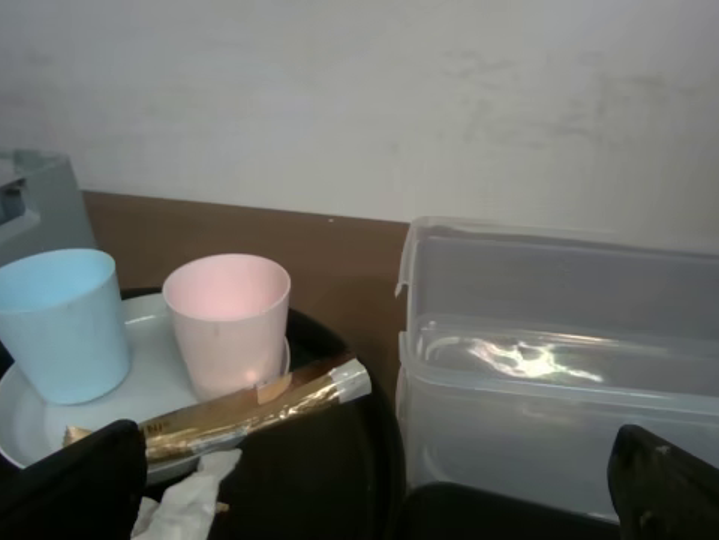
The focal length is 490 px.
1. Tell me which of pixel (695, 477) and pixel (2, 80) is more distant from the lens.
pixel (2, 80)
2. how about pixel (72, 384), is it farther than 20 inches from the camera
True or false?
false
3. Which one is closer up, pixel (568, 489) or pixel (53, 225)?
pixel (568, 489)
